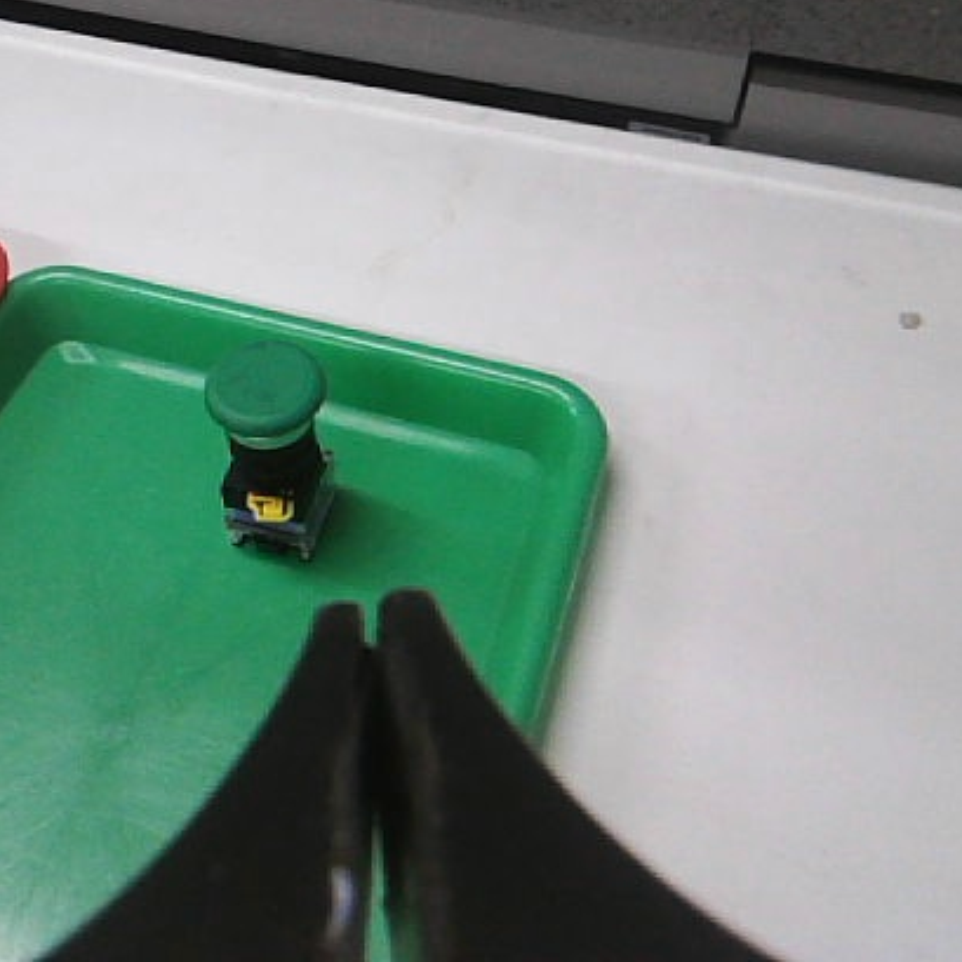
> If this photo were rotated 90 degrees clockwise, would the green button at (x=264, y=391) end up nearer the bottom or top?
top
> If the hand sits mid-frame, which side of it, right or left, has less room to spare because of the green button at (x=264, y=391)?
left
